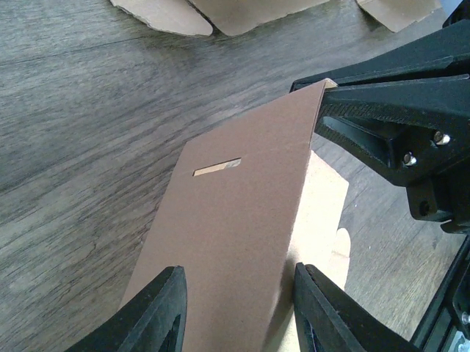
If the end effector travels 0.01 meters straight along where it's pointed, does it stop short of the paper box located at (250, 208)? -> Yep
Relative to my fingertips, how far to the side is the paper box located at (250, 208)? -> 0.005 meters to the right, roughly.
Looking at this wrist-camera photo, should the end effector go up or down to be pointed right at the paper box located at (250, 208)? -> The gripper should go up.
